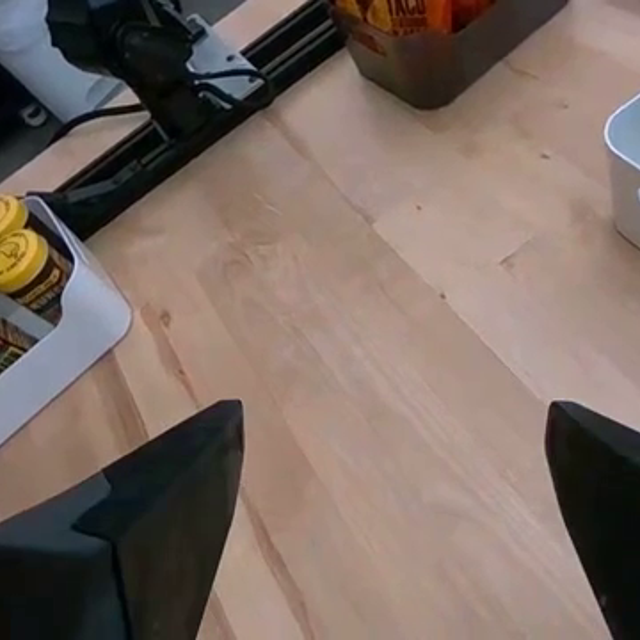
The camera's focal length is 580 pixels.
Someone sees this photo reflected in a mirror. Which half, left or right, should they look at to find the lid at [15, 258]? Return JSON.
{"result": "right"}

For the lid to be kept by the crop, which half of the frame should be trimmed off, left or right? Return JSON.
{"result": "right"}

